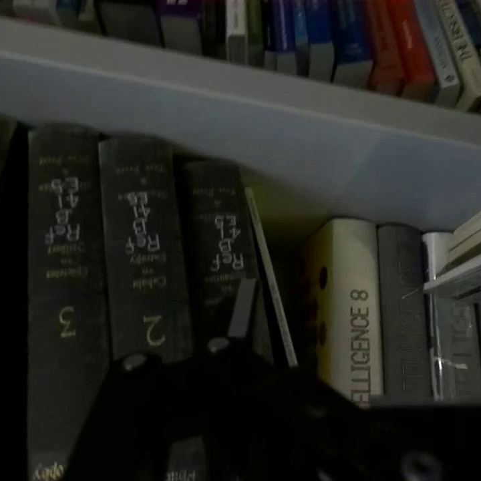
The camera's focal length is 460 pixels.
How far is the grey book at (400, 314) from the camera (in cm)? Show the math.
Actual span: about 3.6 cm
Opposite edges: (381, 315), (425, 313)
Apparent span = sqrt((425 - 381)^2 + (315 - 313)^2) = 44 px
Depth = focal length * actual span / apparent span = 460 * 3.6 / 44 = 37.6 cm
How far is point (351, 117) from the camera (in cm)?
26.3
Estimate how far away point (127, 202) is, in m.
0.28
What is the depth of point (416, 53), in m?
0.48
